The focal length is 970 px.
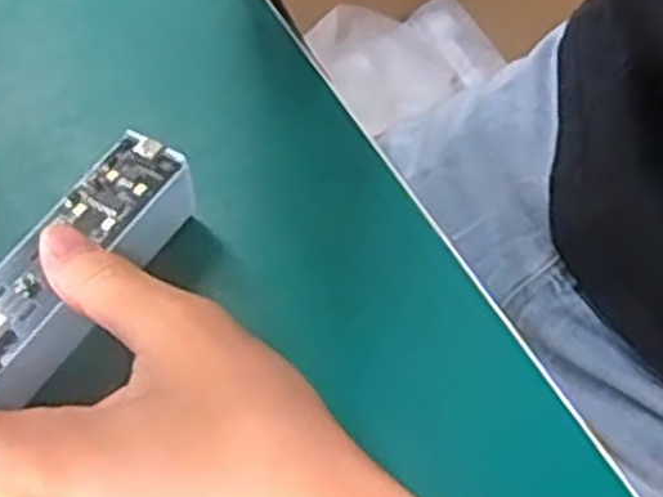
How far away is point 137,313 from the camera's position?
0.261 metres

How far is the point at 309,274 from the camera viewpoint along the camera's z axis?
33.5 cm

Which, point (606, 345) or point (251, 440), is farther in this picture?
point (606, 345)

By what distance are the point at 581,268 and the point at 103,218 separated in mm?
263

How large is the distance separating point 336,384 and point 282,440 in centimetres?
7.9

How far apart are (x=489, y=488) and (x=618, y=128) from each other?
251mm

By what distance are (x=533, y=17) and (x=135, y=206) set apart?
84.6 centimetres

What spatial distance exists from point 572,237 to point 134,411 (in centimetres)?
30.2

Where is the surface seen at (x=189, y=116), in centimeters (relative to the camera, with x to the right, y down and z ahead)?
(-5.2, -4.8, 35.9)

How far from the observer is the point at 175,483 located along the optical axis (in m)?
0.226

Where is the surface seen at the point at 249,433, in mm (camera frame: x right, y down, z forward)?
(-20, 45, 235)

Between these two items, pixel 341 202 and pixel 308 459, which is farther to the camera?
pixel 341 202

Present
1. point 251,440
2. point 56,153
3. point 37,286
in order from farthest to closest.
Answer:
point 56,153
point 37,286
point 251,440

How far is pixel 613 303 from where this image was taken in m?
0.468

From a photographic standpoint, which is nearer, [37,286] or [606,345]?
[37,286]

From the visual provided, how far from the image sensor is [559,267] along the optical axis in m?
0.496

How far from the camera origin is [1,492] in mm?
219

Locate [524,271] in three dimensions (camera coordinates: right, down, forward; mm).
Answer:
(103, 12, 513)

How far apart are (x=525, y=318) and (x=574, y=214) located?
0.065m

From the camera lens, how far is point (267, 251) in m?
0.338

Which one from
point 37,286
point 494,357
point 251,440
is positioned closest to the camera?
point 251,440

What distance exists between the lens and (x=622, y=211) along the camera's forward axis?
0.470 metres

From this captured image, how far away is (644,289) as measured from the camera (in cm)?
46.0
